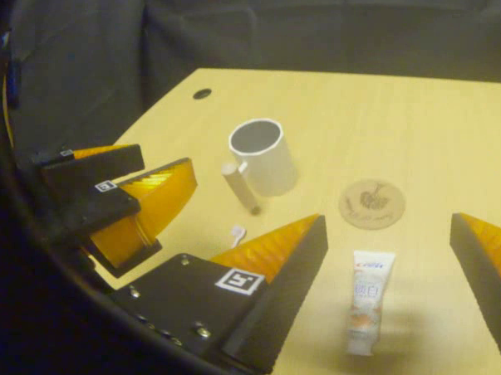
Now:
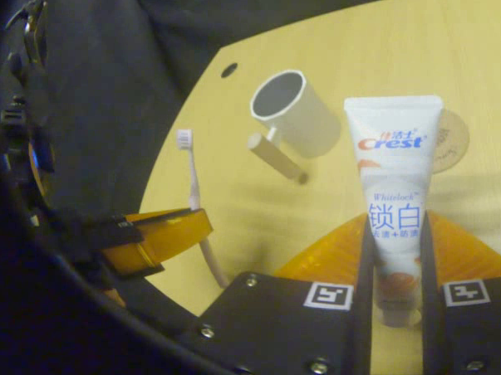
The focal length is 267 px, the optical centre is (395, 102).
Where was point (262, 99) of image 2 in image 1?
[239, 135]
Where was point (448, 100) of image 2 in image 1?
[393, 176]
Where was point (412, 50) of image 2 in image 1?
[372, 126]
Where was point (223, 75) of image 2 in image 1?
[194, 96]
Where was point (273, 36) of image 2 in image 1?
[251, 75]
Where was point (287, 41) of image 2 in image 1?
[262, 85]
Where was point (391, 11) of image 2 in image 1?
[363, 85]
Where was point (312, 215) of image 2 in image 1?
hidden
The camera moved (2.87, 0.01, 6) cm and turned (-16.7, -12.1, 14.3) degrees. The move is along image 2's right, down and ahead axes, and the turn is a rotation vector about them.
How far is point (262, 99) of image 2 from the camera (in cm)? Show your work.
Match in image 1: (239, 135)
Lens distortion: too large to triangulate
Depth by eye ≈ 30.0 cm
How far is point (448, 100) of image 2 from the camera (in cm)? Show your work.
Match in image 1: (393, 176)
Lens distortion: too large to triangulate
Depth by eye ≈ 34.6 cm
